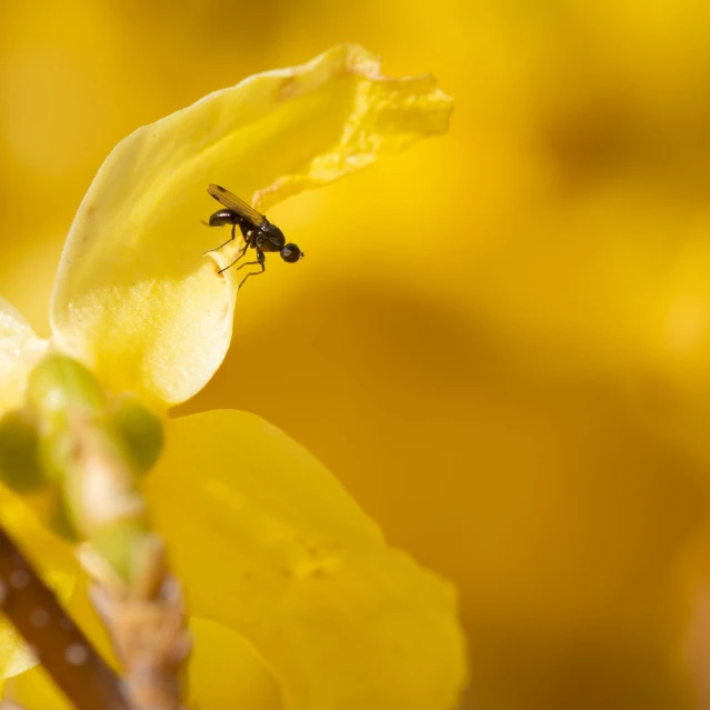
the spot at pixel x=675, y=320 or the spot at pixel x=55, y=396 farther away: The spot at pixel x=675, y=320.
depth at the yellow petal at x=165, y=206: 0.049 m.
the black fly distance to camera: 0.063 m.
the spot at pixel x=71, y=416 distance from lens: 0.045 m.
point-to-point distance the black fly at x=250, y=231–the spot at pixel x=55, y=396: 0.018 m.
